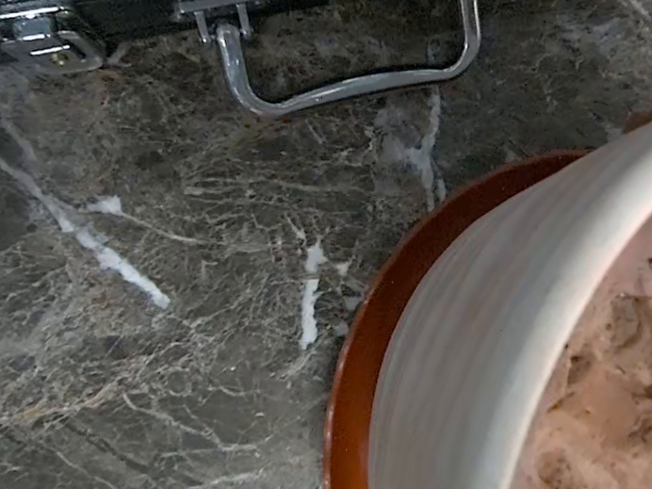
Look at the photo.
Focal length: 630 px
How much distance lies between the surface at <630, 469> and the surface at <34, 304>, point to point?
21.8 cm
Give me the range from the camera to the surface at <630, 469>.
13.0 cm
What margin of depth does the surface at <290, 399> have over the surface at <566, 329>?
18.4 cm
